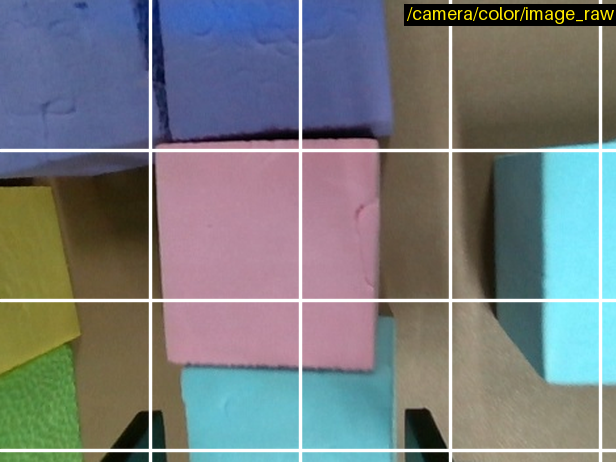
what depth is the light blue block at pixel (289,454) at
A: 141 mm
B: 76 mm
A
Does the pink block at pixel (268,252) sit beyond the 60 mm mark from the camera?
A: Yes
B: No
A
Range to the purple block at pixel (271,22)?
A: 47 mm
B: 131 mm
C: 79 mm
B
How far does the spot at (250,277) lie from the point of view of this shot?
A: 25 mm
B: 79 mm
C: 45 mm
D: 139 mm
D
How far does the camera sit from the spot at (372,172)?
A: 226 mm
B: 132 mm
B
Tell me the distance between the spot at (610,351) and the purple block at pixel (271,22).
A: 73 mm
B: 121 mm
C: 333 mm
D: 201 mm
B
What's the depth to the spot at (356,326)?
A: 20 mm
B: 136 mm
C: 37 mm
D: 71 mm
B
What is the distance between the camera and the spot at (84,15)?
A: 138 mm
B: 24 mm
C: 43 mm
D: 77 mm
A
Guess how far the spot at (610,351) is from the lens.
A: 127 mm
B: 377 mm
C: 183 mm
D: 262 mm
A
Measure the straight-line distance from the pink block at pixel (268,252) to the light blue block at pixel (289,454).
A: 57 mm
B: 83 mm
A
